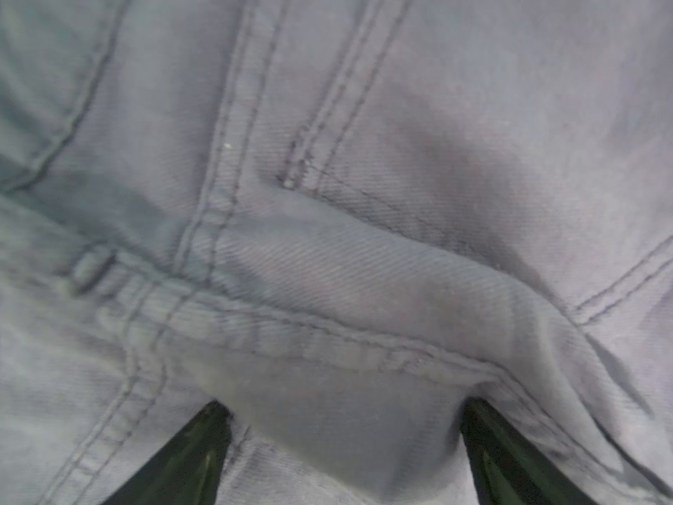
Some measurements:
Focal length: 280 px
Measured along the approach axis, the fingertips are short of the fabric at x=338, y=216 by 1.7 centimetres.
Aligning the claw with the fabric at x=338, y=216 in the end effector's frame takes 0.2 centimetres to the left and 5.9 centimetres up.
